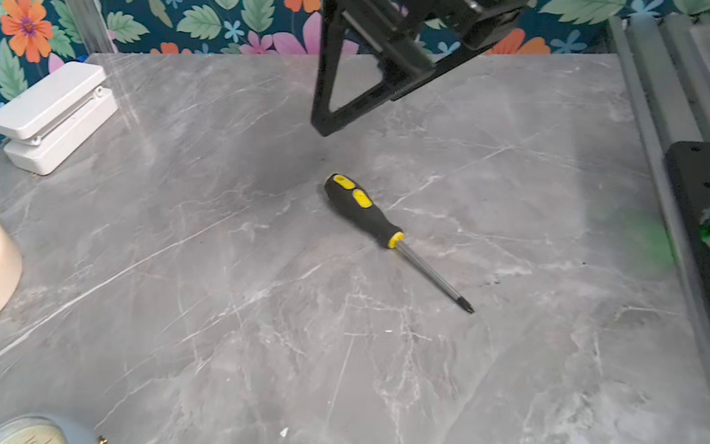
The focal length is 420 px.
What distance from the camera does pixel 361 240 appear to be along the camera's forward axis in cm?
36.6

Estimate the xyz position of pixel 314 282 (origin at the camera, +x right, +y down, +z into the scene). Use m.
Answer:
(-0.036, 0.046, 0.337)

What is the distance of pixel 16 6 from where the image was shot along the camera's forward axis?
491mm

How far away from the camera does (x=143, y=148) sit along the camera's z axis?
459 millimetres

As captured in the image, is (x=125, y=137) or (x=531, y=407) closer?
(x=531, y=407)

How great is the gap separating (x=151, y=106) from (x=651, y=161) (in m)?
0.528

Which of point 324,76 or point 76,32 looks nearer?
point 324,76

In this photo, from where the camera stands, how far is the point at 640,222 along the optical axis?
38.2 cm

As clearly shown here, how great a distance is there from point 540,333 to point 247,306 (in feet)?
0.672

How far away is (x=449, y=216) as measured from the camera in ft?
1.265

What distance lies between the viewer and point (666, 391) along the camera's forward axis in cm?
29.3

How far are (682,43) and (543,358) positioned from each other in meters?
0.405

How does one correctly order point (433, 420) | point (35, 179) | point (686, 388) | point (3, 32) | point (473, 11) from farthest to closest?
point (3, 32)
point (35, 179)
point (686, 388)
point (433, 420)
point (473, 11)

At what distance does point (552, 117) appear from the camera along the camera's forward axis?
1.547 ft

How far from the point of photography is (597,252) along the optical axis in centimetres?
36.2

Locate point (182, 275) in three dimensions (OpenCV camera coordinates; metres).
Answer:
(-0.151, 0.044, 0.338)

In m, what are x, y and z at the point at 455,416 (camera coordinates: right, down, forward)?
(0.058, 0.113, 0.274)

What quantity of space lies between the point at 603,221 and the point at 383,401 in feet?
0.741

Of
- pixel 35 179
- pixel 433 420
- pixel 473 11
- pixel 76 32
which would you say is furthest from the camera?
pixel 76 32

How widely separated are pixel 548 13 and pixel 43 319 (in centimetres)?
62.6

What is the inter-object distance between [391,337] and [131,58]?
0.585m

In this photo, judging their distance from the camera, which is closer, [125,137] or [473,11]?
[473,11]

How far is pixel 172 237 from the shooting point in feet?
1.203
